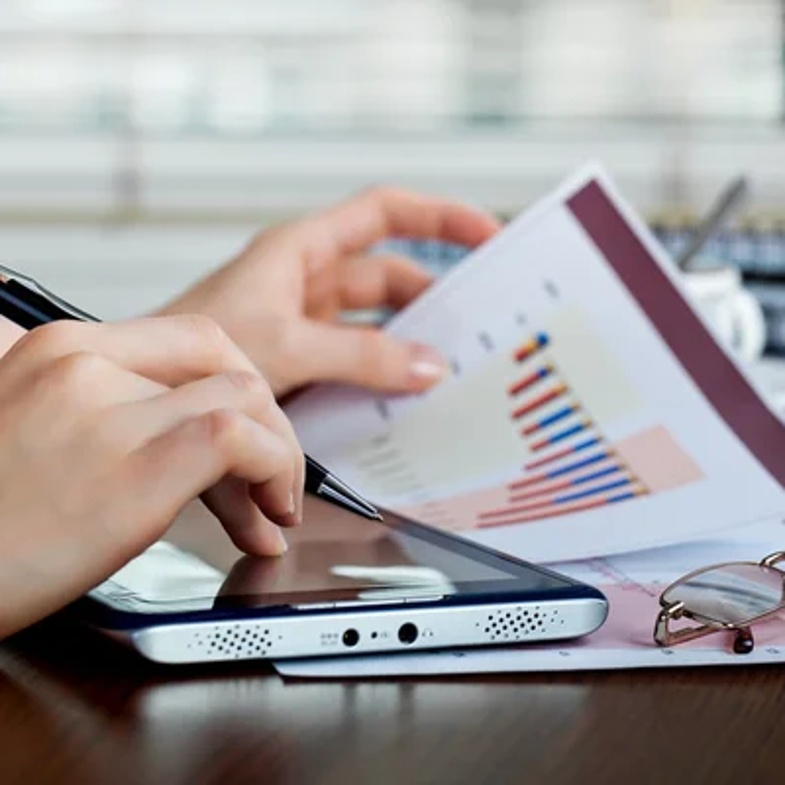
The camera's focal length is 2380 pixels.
How do the pen and the printed chart paper at (570,403) compare, which is closer to the camera? Format: JSON
Answer:
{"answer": "pen"}
Of the white cup and the eyeglass lens at (736,593), which lies nearer to the camera? Format: JSON
Answer:
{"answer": "eyeglass lens"}
Estimate the distance from the camera to the pen clip. (Unit: centimetres) A rough figure will do. Format: JSON
Answer:
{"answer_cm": 76}
